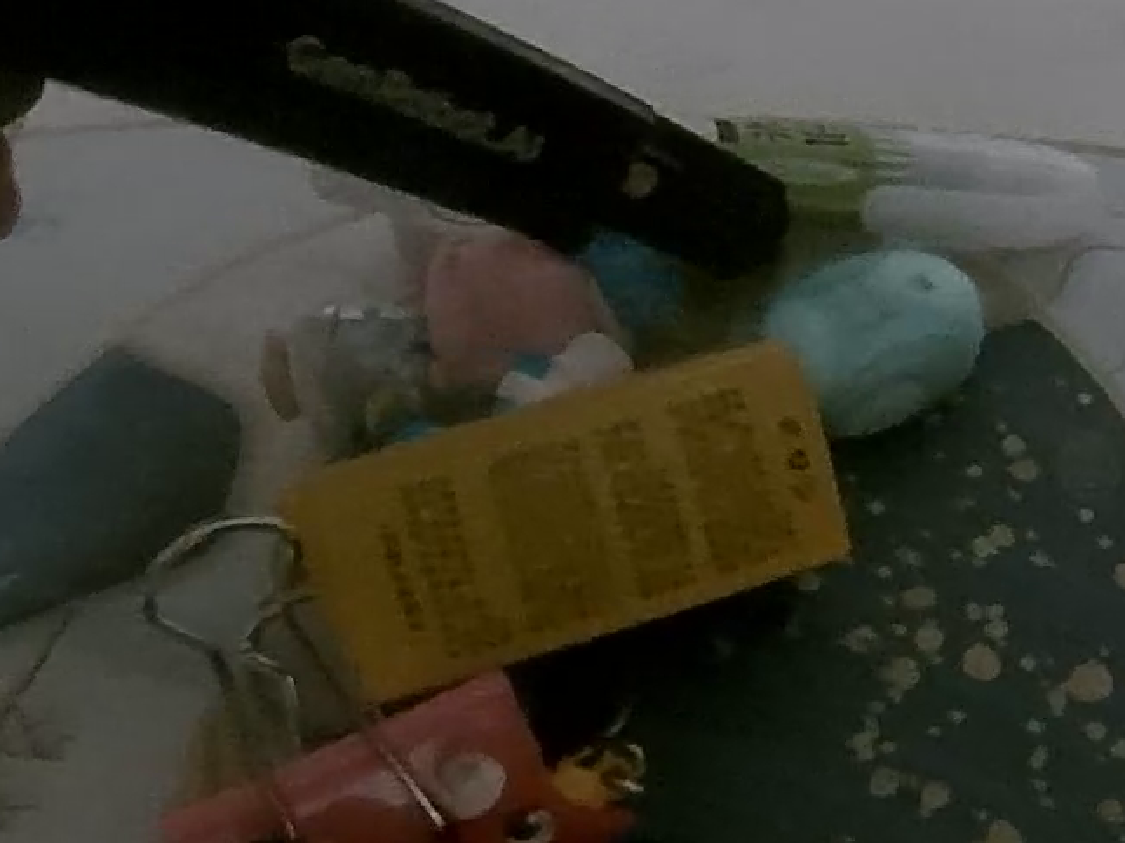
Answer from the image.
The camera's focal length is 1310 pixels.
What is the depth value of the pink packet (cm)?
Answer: 14.5
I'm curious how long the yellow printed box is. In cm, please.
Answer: 6.7
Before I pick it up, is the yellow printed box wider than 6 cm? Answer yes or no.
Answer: no
